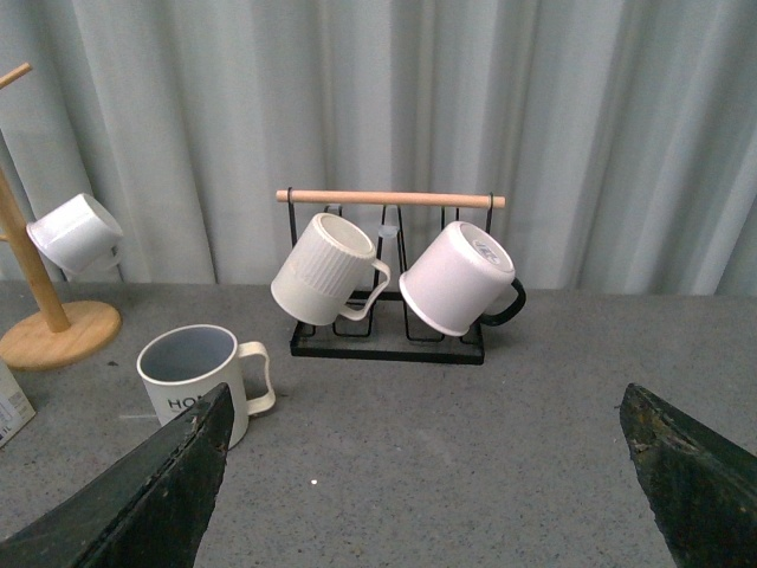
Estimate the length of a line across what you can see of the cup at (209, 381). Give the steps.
Physical size ~ 13.2 cm
Endpoints: (139, 358), (273, 403)
Size in the image = sqrt((273 - 139)**2 + (403 - 358)**2) = 141 px
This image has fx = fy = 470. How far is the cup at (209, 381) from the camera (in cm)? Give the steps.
Distance from the camera = focal length * physical size / size in the image = 470 * 13.2 / 141 = 44.0 cm
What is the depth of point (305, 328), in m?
0.592
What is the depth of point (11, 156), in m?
0.591
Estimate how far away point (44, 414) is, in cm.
47.3
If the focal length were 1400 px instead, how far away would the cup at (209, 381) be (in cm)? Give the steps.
Distance from the camera = focal length * physical size / size in the image = 1400 * 13.2 / 141 = 131.1 cm
